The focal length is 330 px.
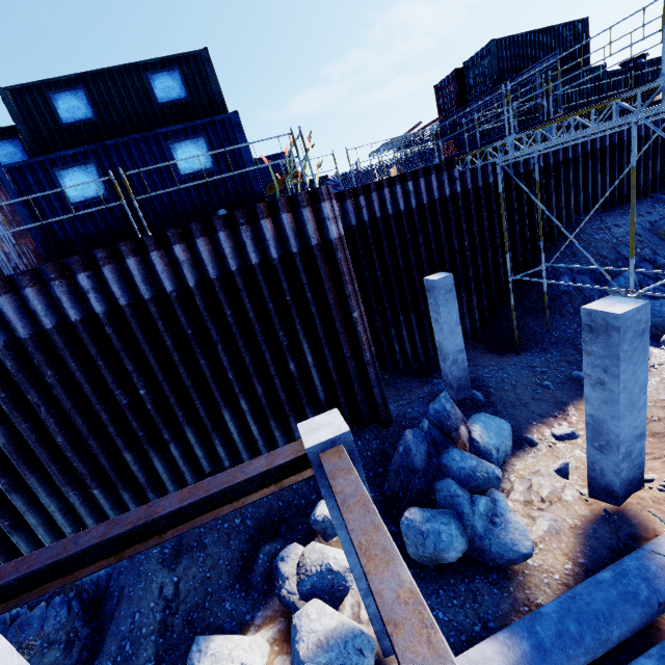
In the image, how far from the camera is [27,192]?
834 cm

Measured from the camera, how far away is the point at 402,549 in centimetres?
716

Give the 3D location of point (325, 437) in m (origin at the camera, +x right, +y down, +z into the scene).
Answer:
(-0.08, 1.32, 4.17)

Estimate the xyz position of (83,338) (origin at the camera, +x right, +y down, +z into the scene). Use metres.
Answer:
(-5.44, 0.12, 7.27)

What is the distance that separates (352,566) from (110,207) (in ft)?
33.0

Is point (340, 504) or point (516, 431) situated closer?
point (340, 504)

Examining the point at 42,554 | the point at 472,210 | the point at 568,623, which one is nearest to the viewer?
the point at 42,554

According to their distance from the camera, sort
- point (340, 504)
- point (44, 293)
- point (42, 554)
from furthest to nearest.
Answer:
point (44, 293) → point (42, 554) → point (340, 504)

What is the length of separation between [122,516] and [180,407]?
4337 mm

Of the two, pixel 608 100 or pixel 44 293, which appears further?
pixel 608 100

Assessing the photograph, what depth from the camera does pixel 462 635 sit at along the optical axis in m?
5.54

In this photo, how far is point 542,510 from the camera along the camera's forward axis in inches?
268

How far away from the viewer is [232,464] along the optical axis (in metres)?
9.02

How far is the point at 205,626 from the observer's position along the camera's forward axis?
22.0 ft

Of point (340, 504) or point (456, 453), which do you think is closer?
point (340, 504)

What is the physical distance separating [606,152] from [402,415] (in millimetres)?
14687

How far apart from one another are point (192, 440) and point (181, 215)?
20.2ft

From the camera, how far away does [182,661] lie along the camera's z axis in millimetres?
6277

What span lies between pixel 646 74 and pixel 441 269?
20599 mm

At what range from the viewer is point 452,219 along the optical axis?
1327cm

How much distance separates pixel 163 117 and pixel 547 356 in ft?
51.0

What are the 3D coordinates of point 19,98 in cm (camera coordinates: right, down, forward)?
(-913, -683, 970)

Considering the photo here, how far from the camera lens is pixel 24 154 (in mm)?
11914
